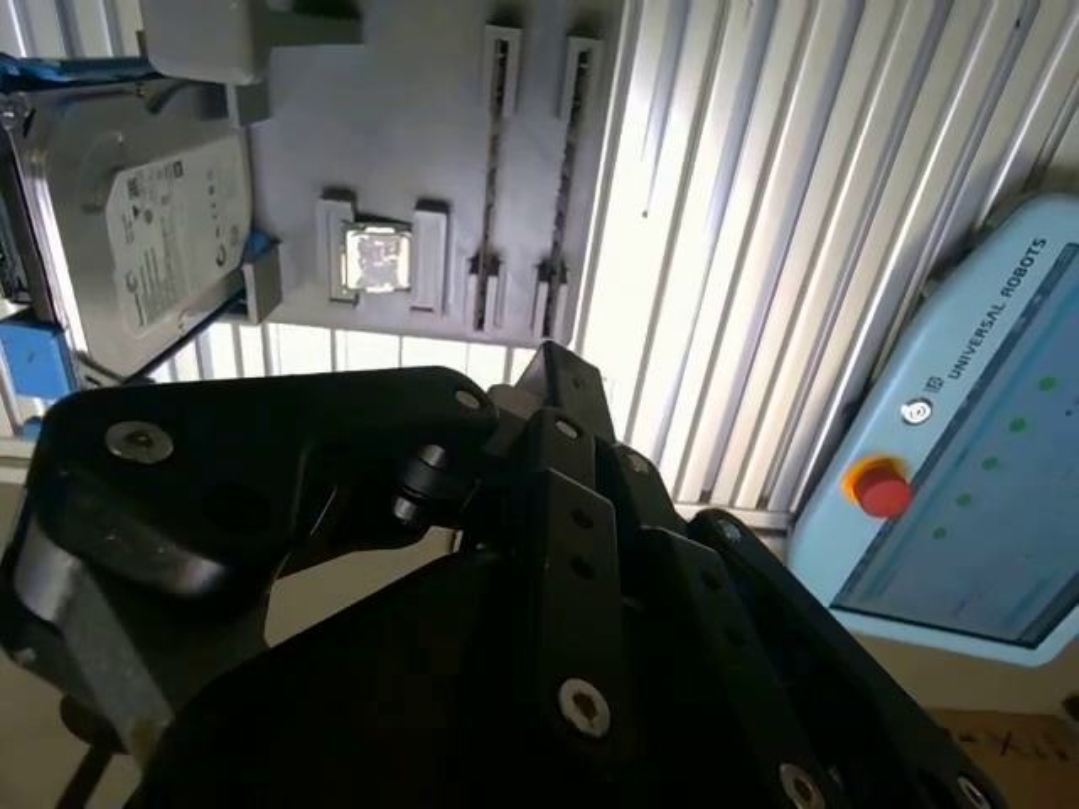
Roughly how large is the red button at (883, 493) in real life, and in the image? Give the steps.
True size ~ 3.1 cm
Edges: (862, 472), (902, 511)
Apparent size = sqrt((902 - 862)**2 + (511 - 472)**2) = 56 px
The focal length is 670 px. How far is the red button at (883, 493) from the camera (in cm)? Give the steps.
Depth = focal length * true size / apparent size = 670 * 3.1 / 56 = 37.1 cm
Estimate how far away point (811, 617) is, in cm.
9.9
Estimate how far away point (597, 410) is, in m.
0.14
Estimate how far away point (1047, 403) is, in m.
0.37
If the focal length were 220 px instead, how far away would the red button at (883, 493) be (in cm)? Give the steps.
Depth = focal length * true size / apparent size = 220 * 3.1 / 56 = 12.2 cm
